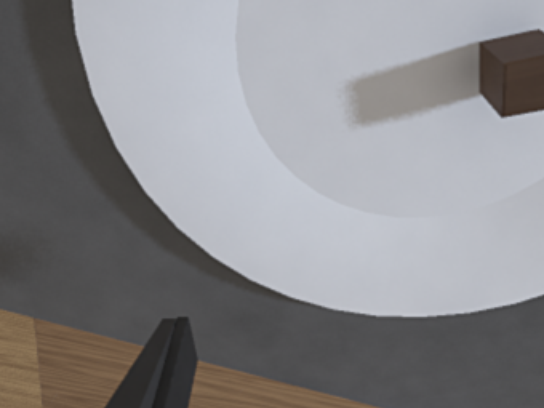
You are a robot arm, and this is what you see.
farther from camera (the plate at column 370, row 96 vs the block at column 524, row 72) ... the plate
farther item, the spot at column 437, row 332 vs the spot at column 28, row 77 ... the spot at column 437, row 332
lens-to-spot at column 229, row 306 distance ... 0.26 m
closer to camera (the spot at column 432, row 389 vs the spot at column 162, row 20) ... the spot at column 162, row 20
